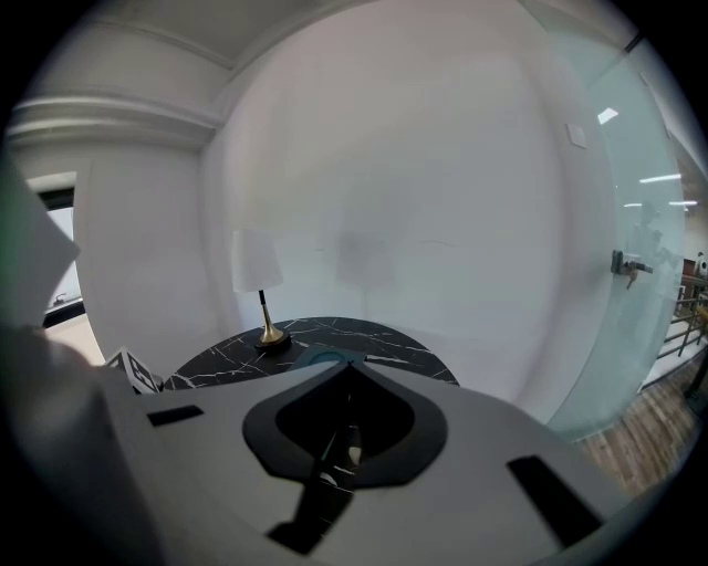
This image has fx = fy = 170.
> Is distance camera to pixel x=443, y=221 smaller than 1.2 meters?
yes
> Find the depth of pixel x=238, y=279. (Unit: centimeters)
41.9 centimeters
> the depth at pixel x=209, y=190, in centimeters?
96.5 centimeters
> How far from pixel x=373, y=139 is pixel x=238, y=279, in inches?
25.2 inches
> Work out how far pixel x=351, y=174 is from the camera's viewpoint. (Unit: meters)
0.554 meters
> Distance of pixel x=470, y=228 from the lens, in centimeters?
44.9 centimeters
